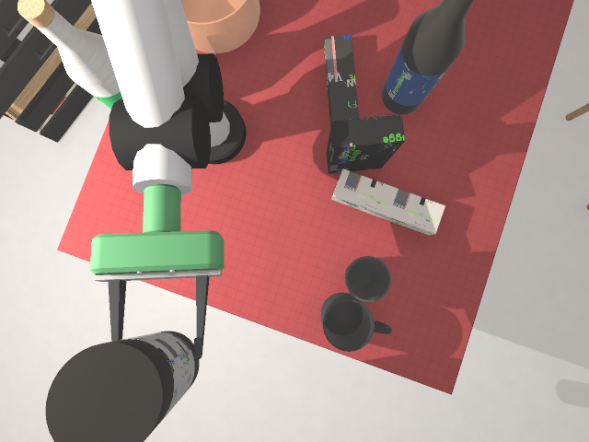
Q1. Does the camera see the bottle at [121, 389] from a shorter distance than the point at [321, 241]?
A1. yes

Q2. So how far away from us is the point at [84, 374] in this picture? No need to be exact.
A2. roughly 0.26m

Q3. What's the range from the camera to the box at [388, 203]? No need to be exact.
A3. roughly 0.64m

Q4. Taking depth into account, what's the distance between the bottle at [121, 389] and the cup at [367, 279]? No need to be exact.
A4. roughly 0.47m

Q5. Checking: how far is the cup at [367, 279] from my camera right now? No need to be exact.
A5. roughly 0.66m

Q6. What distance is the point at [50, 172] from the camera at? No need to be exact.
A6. roughly 1.63m

